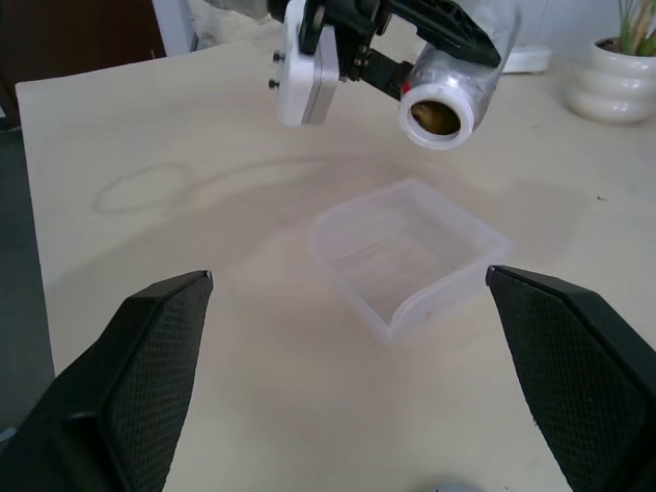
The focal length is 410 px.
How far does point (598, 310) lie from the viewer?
7.2cm

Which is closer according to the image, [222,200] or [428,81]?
[428,81]

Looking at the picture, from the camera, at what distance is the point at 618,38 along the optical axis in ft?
1.65

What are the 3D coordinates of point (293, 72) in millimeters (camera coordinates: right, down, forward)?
(-19, -92, 214)

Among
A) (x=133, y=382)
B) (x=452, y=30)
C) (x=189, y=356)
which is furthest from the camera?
(x=452, y=30)

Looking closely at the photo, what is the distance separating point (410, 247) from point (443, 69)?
137 millimetres

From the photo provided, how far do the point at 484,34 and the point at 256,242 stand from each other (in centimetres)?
21.6

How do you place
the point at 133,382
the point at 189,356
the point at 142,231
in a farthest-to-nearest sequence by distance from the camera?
the point at 142,231 → the point at 189,356 → the point at 133,382

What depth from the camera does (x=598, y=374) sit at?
66 mm

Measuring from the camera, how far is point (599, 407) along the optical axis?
65mm

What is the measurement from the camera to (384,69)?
0.836 feet

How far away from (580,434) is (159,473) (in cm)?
7.2

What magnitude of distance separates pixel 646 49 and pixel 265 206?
1.568 feet

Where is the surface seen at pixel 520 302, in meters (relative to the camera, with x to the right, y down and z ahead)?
(0.042, 0.012, 0.090)

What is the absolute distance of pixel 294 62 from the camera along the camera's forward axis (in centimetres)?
21.4

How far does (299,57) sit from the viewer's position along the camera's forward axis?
0.21m

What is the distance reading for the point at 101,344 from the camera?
0.211 feet

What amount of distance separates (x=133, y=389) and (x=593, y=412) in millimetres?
73

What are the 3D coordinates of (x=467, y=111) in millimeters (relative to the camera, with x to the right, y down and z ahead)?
(78, -76, 232)

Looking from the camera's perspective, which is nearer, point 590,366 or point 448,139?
point 590,366

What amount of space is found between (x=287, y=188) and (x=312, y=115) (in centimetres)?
15.8

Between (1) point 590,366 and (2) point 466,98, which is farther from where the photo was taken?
(2) point 466,98

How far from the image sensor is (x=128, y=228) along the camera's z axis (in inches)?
14.16
